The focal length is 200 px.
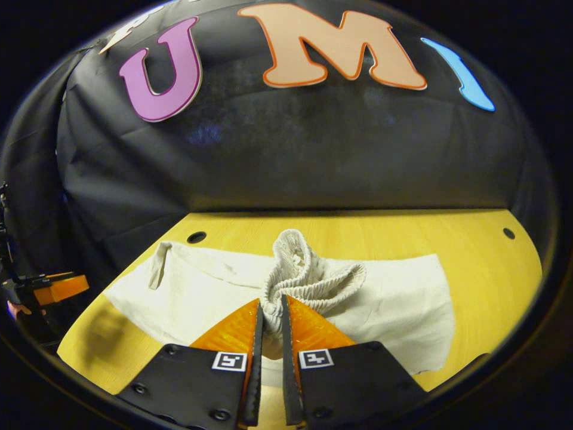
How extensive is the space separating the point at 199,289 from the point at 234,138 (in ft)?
1.119

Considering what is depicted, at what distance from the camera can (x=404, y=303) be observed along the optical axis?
19.7cm

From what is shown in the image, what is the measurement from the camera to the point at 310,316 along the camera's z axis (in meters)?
0.107

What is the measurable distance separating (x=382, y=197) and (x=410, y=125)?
0.652 feet

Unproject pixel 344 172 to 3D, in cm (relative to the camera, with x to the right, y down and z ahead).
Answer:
(12.4, -10.1, 38.7)

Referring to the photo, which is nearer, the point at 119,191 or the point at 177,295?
the point at 177,295

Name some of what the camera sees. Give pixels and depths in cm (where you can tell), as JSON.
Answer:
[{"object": "yellow worktop", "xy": [484, 263]}, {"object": "trousers", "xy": [221, 292], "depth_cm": 27.4}, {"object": "ribbed waist", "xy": [304, 275]}]

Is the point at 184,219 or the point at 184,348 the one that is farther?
the point at 184,219

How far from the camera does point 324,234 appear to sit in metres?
0.403

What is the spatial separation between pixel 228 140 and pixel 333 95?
0.783 ft

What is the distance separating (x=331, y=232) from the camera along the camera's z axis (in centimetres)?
40.7

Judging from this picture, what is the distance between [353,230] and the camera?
0.404m

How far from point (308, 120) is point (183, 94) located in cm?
27.6

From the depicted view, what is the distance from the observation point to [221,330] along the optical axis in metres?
0.086

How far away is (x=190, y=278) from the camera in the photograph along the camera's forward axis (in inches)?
11.82

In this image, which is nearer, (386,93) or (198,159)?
(386,93)

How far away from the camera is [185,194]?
485 mm

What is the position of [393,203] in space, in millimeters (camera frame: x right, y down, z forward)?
(255, -33, 409)
